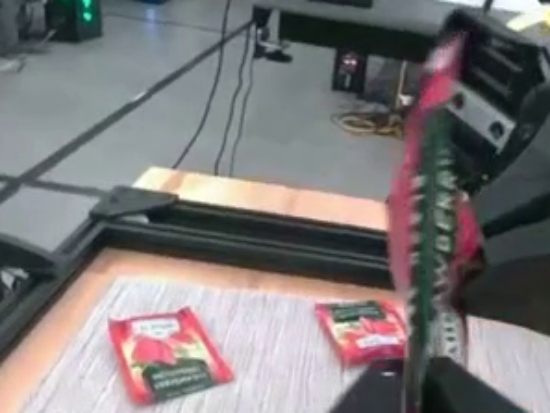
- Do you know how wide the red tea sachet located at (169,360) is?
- Roughly 5.9cm.
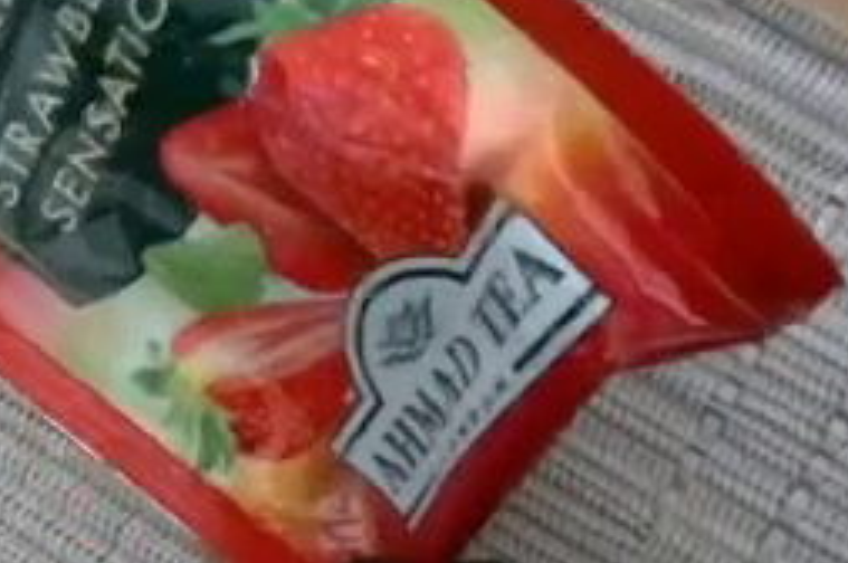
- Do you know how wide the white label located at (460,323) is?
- Roughly 1.6cm.
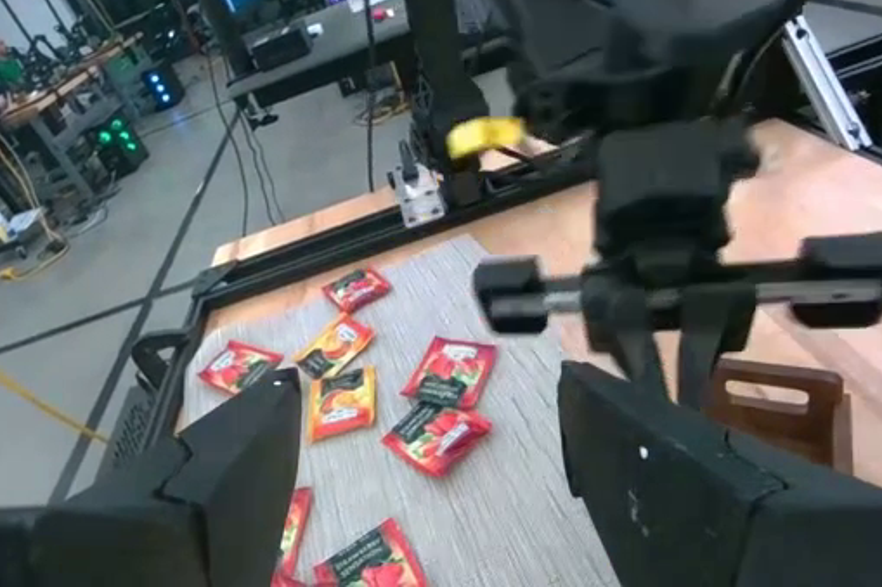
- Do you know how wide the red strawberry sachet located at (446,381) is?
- Roughly 6.3cm.
